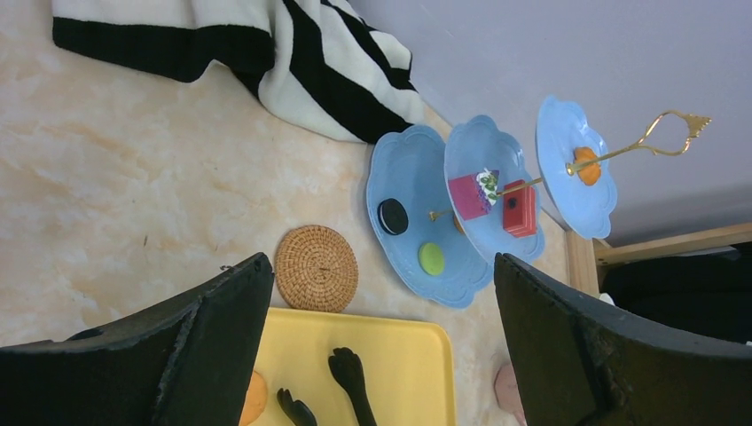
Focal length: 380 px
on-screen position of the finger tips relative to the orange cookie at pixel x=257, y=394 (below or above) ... above
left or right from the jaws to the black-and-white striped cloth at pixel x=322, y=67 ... left
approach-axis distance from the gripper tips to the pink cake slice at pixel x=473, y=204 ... 19 cm
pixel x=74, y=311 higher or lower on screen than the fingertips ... lower
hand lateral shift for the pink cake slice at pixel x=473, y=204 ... right 10 cm
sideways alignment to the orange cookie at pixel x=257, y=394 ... left 10 cm
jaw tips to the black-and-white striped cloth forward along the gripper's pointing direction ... 31 cm
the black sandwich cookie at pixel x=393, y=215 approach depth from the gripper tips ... 23 cm
